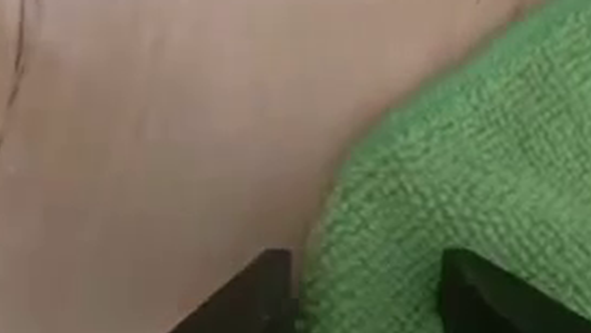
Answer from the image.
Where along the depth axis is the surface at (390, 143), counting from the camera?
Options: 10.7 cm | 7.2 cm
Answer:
10.7 cm
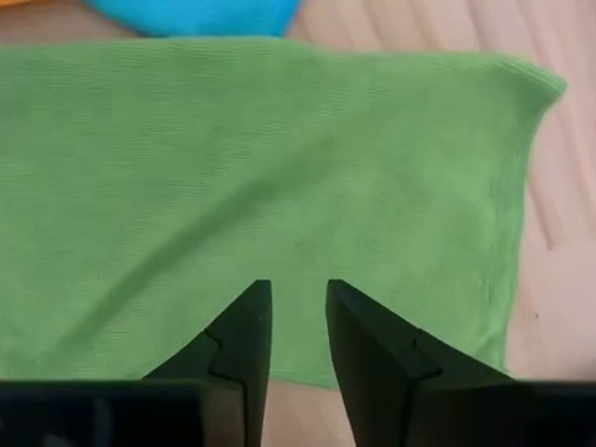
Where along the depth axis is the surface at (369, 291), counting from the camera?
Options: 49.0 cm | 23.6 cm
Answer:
23.6 cm
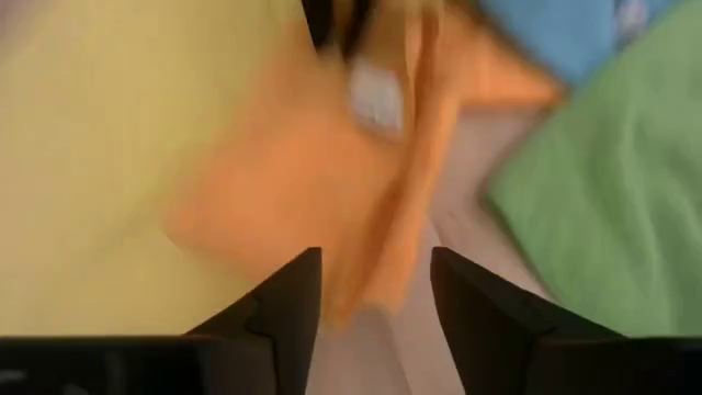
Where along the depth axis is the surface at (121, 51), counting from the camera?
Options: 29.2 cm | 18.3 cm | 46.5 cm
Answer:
18.3 cm
